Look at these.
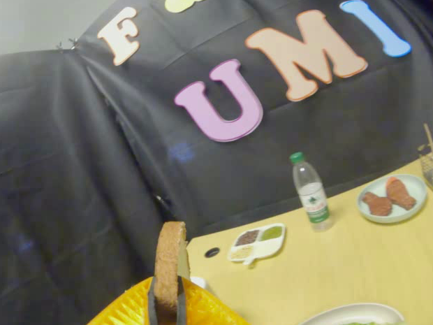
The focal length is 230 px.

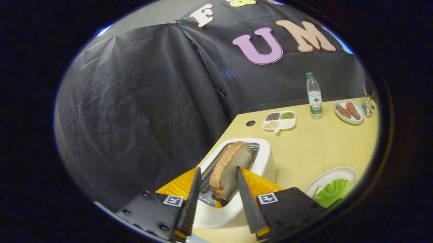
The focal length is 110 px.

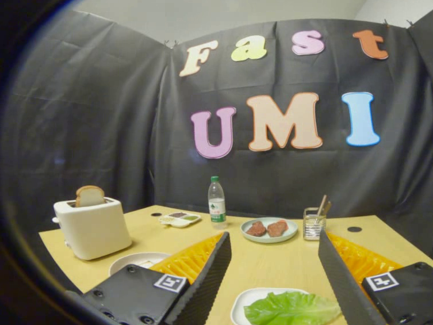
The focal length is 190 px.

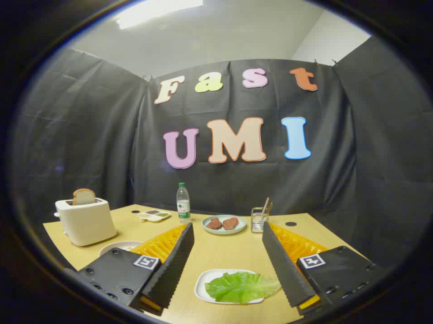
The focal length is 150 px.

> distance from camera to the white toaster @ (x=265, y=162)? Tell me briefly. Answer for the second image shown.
Approximately 16.9 cm.
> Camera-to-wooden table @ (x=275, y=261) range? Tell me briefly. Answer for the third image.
Around 44.4 cm.
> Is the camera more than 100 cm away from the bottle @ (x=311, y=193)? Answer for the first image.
Nope.
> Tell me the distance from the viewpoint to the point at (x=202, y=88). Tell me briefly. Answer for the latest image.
Around 112.0 cm.
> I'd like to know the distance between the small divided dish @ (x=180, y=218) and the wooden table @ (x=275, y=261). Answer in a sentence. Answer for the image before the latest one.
I'd say 53.2 cm.
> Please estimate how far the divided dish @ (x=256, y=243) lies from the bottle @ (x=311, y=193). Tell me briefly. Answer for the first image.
Around 23.8 cm, point to point.
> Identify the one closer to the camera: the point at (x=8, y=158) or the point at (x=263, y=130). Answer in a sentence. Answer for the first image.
That's the point at (x=8, y=158).
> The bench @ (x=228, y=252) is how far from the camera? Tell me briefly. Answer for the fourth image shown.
Looks like 42.4 cm.
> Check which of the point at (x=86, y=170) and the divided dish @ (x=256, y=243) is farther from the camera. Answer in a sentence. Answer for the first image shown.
It's the point at (x=86, y=170).
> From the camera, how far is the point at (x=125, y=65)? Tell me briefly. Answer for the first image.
Estimated at 102.3 cm.
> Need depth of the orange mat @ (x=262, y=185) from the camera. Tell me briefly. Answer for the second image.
Somewhere near 8.9 cm.
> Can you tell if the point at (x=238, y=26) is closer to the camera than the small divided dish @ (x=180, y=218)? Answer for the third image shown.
Nope.
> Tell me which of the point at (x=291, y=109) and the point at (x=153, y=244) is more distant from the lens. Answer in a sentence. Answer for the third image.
The point at (x=291, y=109) is the farther one.
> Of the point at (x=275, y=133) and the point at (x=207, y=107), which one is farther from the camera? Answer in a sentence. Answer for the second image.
The more distant is the point at (x=207, y=107).
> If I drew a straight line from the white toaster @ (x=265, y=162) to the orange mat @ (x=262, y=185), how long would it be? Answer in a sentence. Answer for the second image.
It comes to 8.8 cm.
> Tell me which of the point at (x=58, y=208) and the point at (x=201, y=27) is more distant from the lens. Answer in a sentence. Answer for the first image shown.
It would be the point at (x=201, y=27).
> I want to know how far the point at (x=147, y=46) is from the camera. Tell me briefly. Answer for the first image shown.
About 94.7 cm from the camera.
